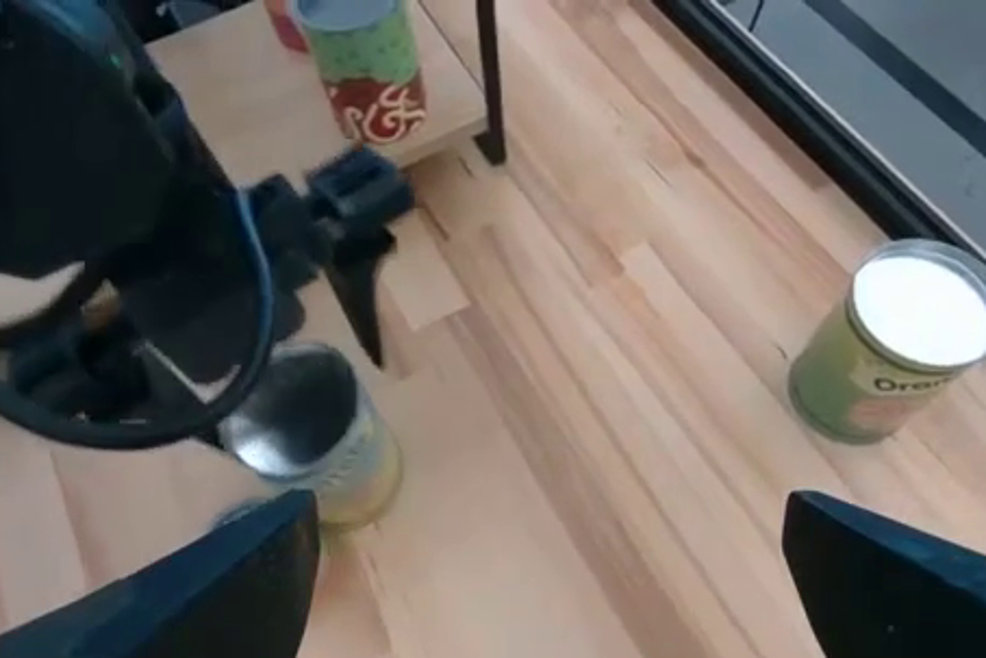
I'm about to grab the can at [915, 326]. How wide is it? 6.5cm
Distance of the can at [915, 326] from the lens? 31.7cm
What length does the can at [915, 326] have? 11.4cm
